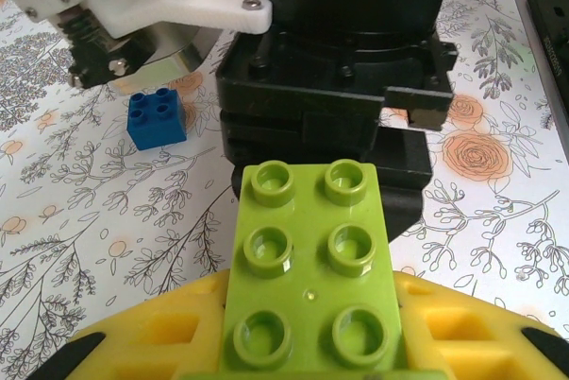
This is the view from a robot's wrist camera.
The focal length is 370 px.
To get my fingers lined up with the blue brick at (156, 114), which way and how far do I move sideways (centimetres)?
It's 9 cm left.
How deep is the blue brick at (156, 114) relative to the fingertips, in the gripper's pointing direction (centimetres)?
Around 15 cm forward.
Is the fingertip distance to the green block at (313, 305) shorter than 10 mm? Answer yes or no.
no
